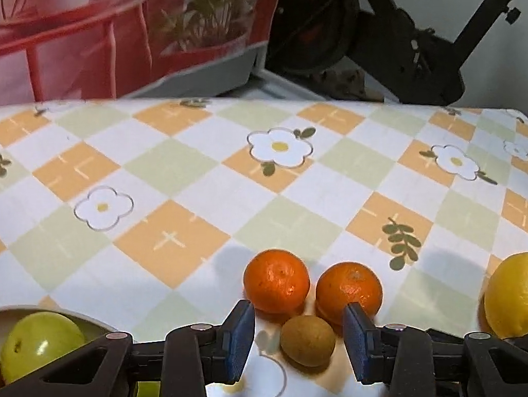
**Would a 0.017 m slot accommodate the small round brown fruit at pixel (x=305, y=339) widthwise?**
no

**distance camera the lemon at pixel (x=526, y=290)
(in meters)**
Looks like 0.202 m.

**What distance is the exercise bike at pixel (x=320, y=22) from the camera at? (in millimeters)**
About 1158 mm from the camera.

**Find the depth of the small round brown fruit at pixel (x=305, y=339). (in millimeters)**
It's 188 mm away.

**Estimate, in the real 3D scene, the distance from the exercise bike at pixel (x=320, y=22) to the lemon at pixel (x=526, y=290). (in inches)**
I get 46.5 in.

